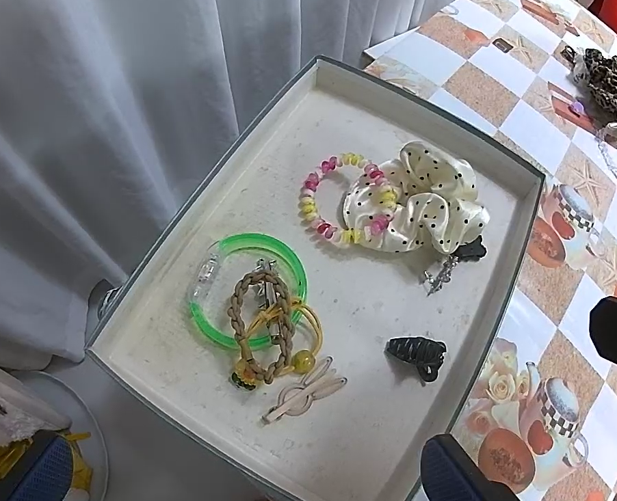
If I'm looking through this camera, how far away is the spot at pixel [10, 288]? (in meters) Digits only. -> 0.529
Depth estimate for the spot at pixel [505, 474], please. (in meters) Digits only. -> 0.242
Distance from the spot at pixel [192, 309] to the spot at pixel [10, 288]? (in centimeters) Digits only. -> 46.5
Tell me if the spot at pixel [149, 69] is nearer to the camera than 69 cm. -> yes
